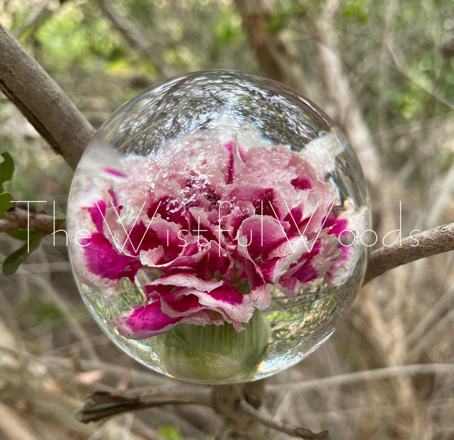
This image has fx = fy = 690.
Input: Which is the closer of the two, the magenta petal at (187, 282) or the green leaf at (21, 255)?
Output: The magenta petal
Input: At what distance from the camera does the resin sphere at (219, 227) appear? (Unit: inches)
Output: 5.6 in
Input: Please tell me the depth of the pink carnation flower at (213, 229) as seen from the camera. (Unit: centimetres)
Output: 14.3 cm
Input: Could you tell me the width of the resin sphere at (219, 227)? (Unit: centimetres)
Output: 6.9 cm
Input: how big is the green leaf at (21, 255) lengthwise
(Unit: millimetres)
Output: 16 mm
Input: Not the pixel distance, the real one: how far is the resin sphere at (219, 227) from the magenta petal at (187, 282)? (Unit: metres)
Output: 0.014 m
